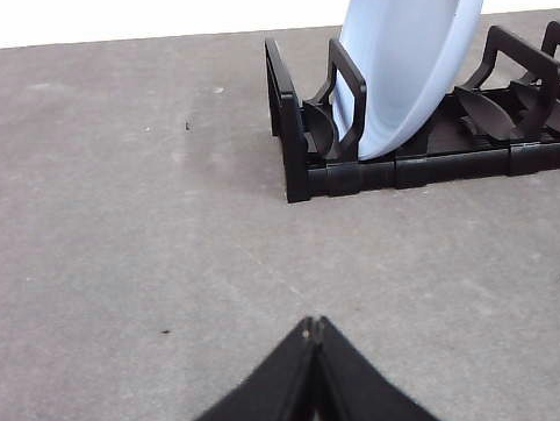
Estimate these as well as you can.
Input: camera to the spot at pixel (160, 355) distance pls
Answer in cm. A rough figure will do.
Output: 26 centimeters, roughly.
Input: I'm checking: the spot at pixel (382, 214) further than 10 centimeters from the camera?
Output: Yep
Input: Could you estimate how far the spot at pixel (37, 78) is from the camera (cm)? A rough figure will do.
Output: That's 58 centimeters.
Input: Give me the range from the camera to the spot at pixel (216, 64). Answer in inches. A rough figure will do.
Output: Close to 23 inches.
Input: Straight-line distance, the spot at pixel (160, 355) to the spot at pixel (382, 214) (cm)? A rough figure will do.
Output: I get 17 centimeters.
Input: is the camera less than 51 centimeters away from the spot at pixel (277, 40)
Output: Nope
